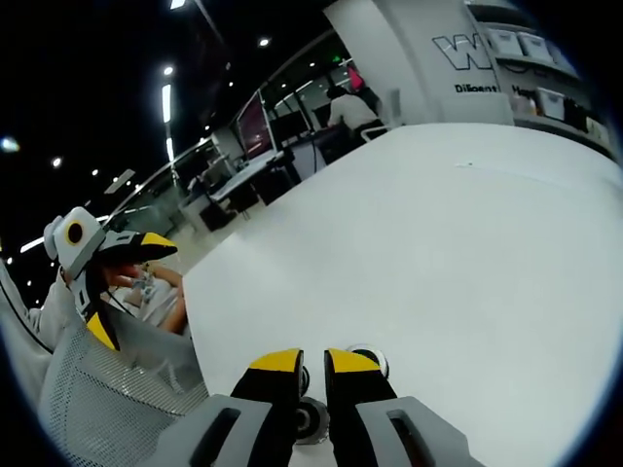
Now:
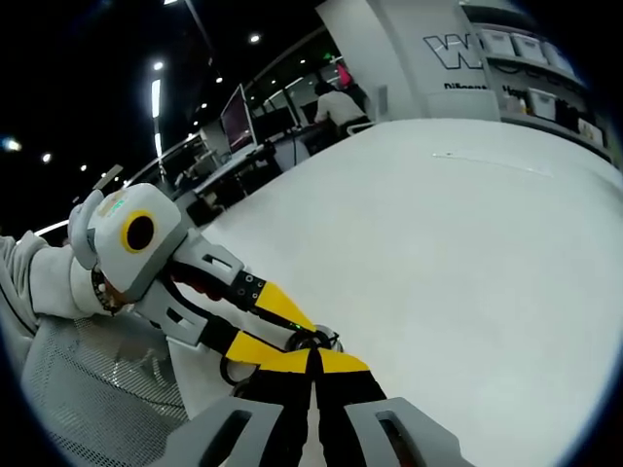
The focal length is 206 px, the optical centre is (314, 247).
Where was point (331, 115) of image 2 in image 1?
[344, 119]
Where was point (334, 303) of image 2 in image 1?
[367, 318]
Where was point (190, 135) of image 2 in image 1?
[201, 140]
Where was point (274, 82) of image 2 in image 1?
[284, 85]
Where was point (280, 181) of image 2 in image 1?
[300, 189]
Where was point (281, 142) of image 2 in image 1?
[295, 146]
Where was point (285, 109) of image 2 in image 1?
[297, 113]
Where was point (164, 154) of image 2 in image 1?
[176, 158]
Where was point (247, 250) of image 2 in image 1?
[273, 262]
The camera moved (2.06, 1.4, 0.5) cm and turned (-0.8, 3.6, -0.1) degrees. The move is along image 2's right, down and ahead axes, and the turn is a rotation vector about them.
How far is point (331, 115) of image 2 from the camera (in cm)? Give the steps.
Match in image 1: (344, 119)
Lens distortion: too large to triangulate
Depth ≈ 176.4 cm
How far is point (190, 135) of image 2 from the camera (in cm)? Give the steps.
Match in image 1: (201, 140)
Lens distortion: too large to triangulate
Depth ≈ 384.6 cm
